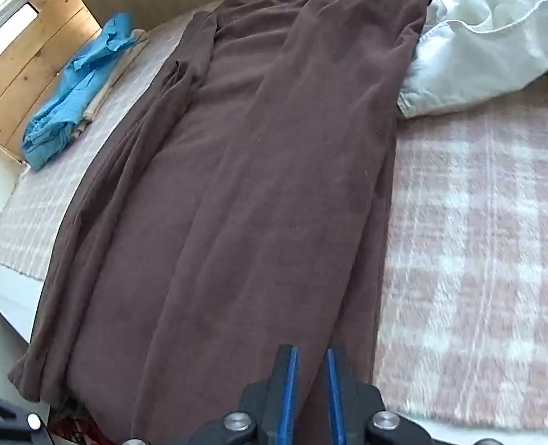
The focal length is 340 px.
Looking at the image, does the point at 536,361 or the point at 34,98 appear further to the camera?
the point at 34,98

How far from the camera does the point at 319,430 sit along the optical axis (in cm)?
13.5

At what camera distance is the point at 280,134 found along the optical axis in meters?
0.23

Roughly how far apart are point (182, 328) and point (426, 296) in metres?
0.14

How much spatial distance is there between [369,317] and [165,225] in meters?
0.17

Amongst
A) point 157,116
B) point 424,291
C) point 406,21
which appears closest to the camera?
point 424,291

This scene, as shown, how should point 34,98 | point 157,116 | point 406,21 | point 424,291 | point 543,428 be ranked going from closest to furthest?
point 543,428 < point 424,291 < point 406,21 < point 157,116 < point 34,98

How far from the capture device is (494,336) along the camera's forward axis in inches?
4.92

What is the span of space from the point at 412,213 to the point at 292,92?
0.417 ft

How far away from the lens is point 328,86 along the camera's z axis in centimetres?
22.9

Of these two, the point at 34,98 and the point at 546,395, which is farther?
the point at 34,98

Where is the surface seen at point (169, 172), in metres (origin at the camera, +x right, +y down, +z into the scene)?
(-0.093, -0.045, 0.294)

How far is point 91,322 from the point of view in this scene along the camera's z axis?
0.833 ft

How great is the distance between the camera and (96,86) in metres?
0.53

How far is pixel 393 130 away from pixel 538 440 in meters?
0.19

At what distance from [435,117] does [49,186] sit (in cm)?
57.5

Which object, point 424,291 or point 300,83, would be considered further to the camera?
point 300,83

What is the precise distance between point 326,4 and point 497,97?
0.19 meters

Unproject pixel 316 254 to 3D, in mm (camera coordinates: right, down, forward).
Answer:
(22, 16, 176)

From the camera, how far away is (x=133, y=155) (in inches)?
12.42

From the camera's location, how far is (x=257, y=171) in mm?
220

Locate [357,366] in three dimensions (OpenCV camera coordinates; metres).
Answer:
(0.039, 0.067, 0.147)

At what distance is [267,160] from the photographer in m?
0.22
